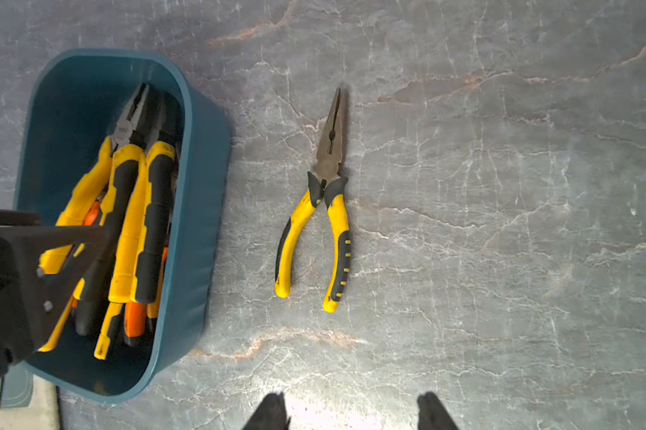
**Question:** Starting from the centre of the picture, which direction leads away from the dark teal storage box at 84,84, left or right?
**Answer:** right

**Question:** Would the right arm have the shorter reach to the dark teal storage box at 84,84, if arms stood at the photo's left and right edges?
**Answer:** no

